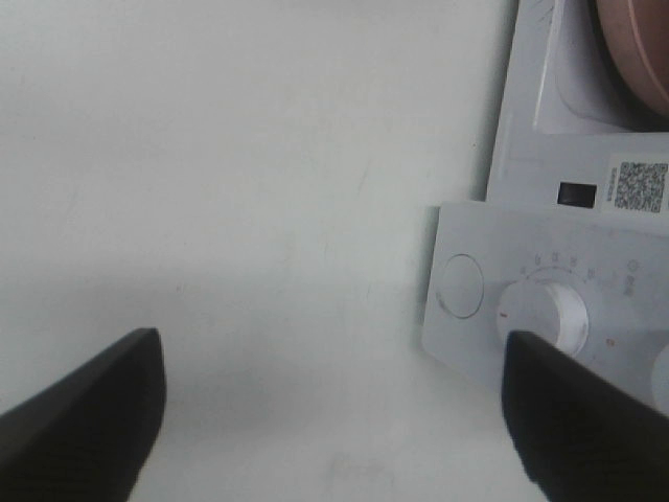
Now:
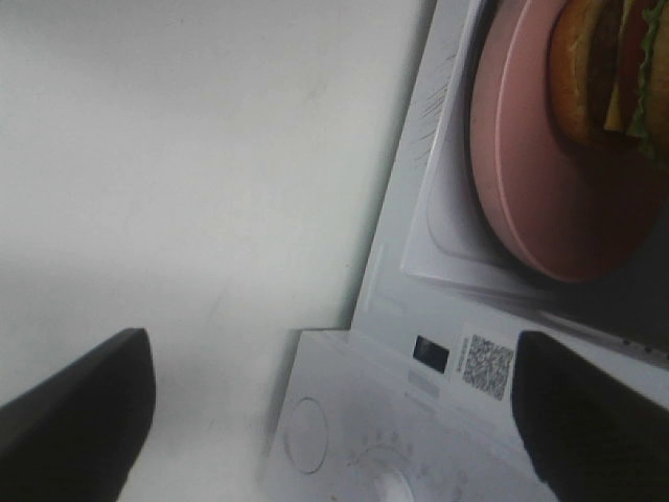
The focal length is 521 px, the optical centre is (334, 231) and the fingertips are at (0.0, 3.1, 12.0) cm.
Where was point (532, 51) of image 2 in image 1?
out of view
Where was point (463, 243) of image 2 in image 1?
[591, 102]
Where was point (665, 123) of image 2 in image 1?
out of view
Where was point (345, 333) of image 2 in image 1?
[482, 201]
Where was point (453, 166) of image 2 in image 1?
[576, 21]
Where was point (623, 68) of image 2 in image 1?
out of view
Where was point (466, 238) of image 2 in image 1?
[593, 97]
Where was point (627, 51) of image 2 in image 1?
out of view
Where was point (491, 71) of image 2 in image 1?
out of view
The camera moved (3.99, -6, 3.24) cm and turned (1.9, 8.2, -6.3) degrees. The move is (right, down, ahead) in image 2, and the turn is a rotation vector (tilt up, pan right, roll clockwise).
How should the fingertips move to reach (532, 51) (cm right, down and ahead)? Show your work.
Match in image 1: out of view, so can't triangulate
Estimated depth: about 30.6 cm
Right of the camera = (x - centre x) * depth / focal length = (532 - 334) * 30.6 / 521 = 11.6 cm
Down from the camera = (y - centre y) * depth / focal length = (51 - 231) * 30.6 / 521 = -10.6 cm
From the fingertips = (right, down, depth) - fingertips = (11.6, -10.6, 30.6) - (0.0, 3.1, 12.0) = (11.6, -13.7, 18.6) cm
Between the fingers? no
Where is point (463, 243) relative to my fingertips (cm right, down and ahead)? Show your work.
Match in image 1: (591, 102)
Lens distortion: small
Corrected for the turn = (591, 102) rotated by (-1.9, -8.2, 6.3) degrees = (513, 150)
Parallax in y = 150 - 243 = -93 px
Pixels from centre = 150 - 231 = -81 px
Depth = (focal length * move down - pixels from centre * move ahead) / parallax = (521 * (-6) - (-81) * 3.24) / (-93) = (-3126 - (-262.44)) / (-93) = -2863.56 / (-93) = 30.8 cm
Right of the camera = (x - centre x) * depth / focal length = (463 - 334) * 30.8 / 521 = 7.6 cm
Down from the camera = (y - centre y) * depth / focal length = (243 - 231) * 30.8 / 521 = 0.7 cm
From the fingertips = (right, down, depth) - fingertips = (7.6, 0.7, 30.8) - (0.0, 3.1, 12.0) = (7.6, -2.4, 18.8) cm
Between the fingers? no
